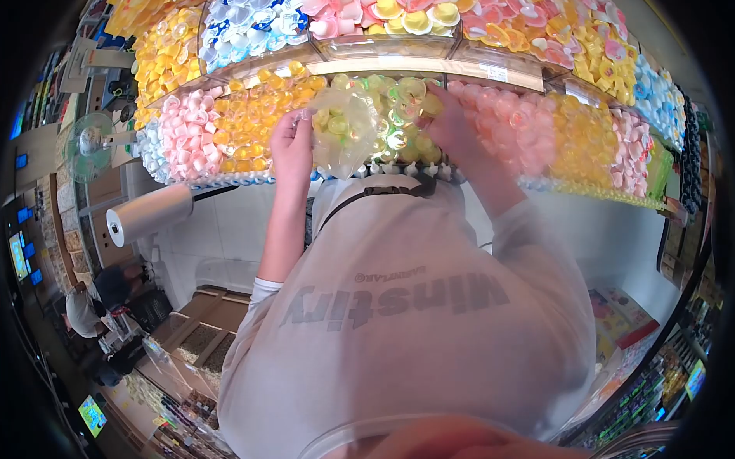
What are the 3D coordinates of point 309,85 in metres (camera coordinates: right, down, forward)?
(-0.142, -0.359, 0.503)

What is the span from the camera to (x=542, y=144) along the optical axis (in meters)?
0.45

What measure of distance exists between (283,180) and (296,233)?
8.9cm

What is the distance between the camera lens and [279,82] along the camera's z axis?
488 mm

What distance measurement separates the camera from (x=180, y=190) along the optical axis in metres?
0.53

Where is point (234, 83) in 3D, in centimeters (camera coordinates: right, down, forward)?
(-37.9, -42.0, 51.3)

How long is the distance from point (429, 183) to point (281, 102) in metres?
0.40

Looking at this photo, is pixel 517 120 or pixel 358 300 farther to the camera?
pixel 517 120

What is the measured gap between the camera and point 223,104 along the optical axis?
0.52 meters

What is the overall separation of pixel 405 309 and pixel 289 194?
0.744 feet

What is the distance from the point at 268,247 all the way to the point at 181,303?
2.35 meters

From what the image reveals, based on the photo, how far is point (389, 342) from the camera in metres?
0.20

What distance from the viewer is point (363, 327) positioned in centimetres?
21.1

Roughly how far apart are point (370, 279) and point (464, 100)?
520 millimetres

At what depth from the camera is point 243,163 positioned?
562 mm

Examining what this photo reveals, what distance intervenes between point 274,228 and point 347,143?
0.29m

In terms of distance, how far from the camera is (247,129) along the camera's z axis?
0.52 metres

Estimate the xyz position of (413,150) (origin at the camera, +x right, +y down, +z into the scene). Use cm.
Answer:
(11.4, -19.8, 56.5)

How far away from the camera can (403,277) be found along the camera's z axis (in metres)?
0.26
